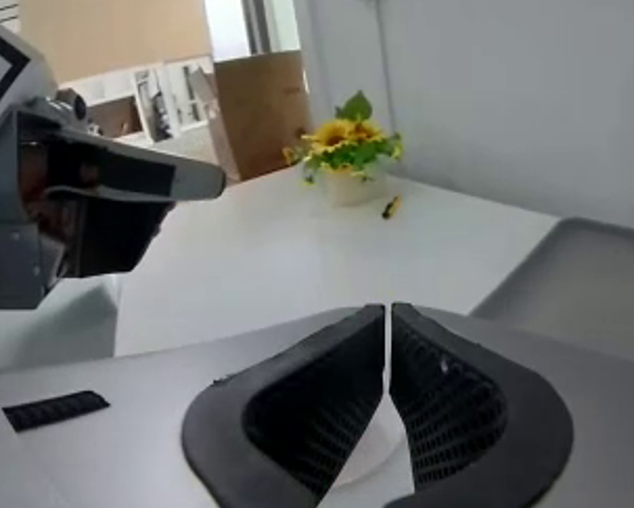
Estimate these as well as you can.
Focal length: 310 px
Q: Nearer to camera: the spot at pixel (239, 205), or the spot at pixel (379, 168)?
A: spot at pixel (379, 168)
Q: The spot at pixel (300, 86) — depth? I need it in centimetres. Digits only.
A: 107.1
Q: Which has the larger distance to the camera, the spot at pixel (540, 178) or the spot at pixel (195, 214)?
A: spot at pixel (195, 214)
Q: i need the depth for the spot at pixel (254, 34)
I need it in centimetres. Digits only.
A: 160.9
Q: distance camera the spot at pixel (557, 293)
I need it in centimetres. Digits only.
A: 26.8
